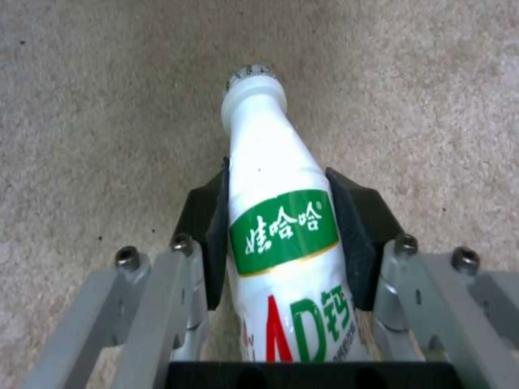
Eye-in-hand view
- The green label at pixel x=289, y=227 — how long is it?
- around 4.0 cm
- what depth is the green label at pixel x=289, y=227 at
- around 9.6 cm
